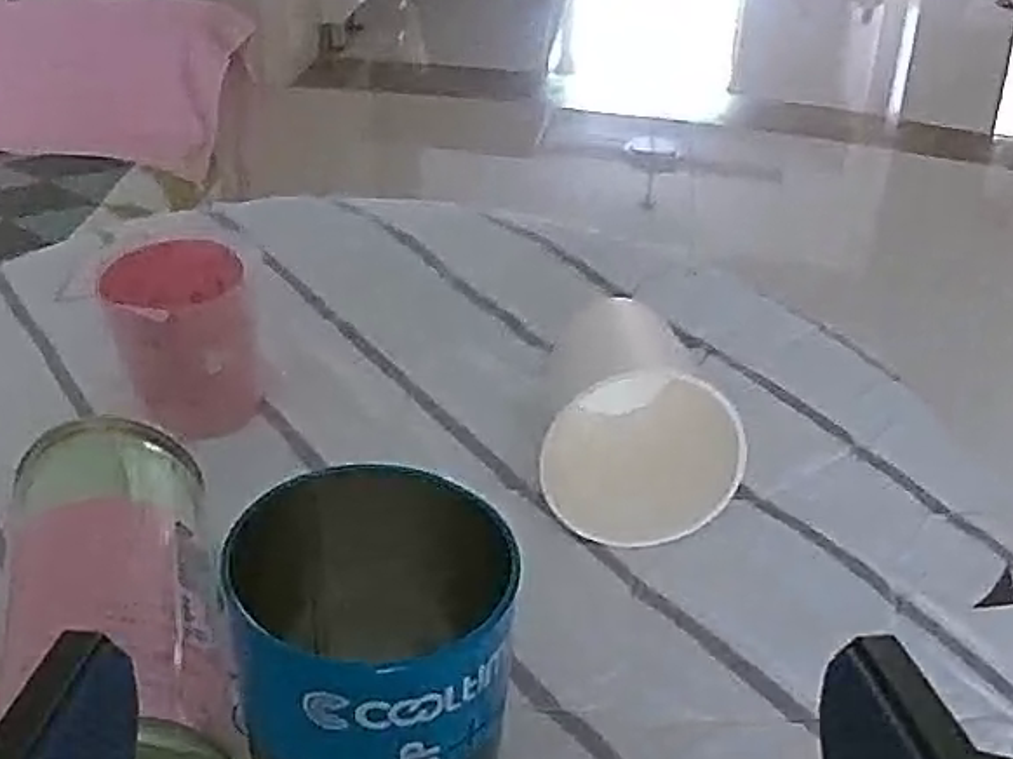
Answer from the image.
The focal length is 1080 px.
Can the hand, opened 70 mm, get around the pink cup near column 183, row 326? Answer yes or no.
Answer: Yes
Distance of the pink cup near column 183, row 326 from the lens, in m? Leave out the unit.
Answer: 0.388
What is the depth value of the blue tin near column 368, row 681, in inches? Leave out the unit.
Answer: 8.1
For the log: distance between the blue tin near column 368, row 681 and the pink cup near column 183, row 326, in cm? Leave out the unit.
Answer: 21.6
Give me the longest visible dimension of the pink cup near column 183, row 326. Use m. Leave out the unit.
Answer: 0.086
